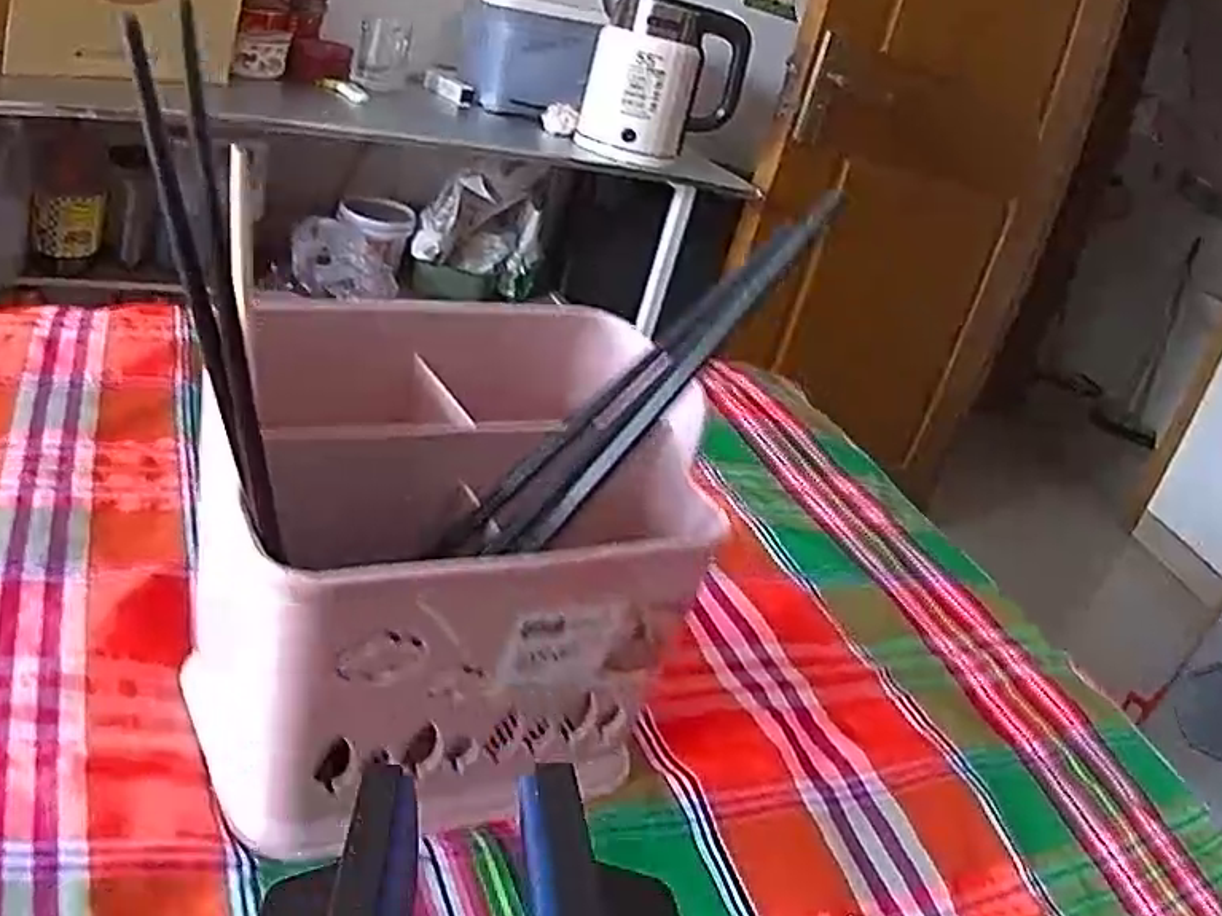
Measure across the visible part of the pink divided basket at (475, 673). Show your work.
Actual span ≈ 17.2 cm
Opposite edges: (446, 828), (464, 304)
Span in pixels = √((464 − 446)² + (828 − 304)²) = 524 px
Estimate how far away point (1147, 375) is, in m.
3.363
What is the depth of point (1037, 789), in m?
0.384
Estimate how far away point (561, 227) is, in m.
1.647
